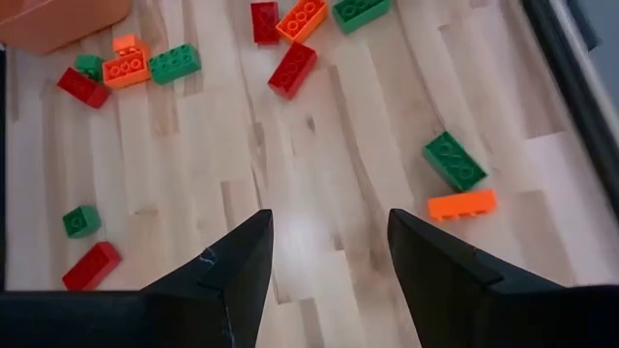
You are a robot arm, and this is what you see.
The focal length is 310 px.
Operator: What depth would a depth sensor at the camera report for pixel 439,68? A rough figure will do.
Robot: The depth is 37 centimetres.
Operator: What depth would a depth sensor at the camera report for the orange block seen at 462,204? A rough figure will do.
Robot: The depth is 31 centimetres.
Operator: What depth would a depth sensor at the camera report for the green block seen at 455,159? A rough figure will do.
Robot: The depth is 33 centimetres.
